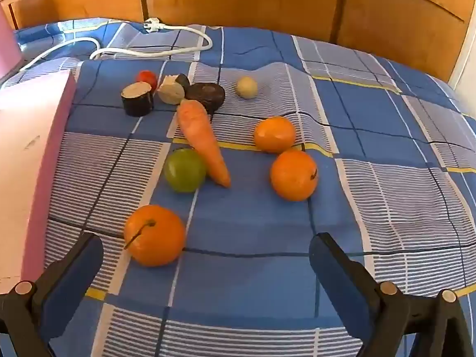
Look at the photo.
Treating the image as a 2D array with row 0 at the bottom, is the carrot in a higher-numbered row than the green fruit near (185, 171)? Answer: yes
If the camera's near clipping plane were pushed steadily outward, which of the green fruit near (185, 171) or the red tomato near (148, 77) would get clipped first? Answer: the green fruit
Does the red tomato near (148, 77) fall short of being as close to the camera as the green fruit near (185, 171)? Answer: yes
